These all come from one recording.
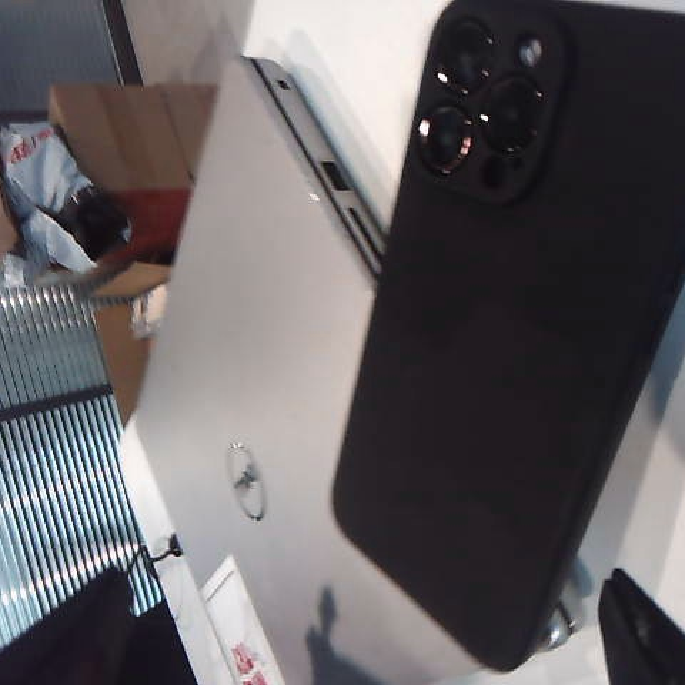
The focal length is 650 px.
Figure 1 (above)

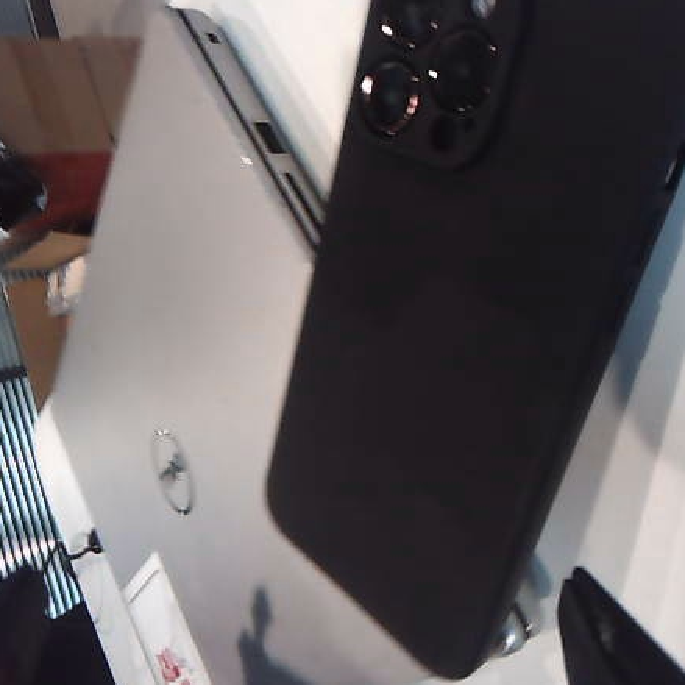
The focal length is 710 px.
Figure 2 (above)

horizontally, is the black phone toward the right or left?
right
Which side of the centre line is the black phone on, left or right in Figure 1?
right
